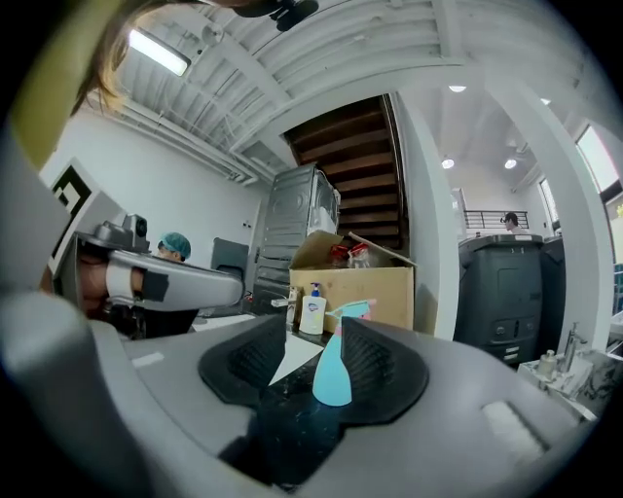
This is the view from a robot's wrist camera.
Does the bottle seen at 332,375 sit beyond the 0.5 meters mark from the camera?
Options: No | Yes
No
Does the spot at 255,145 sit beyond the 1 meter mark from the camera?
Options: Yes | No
Yes
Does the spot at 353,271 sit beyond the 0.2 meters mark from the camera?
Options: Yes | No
Yes
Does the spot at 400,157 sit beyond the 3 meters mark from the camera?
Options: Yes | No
No
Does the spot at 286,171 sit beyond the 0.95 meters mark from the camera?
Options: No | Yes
Yes
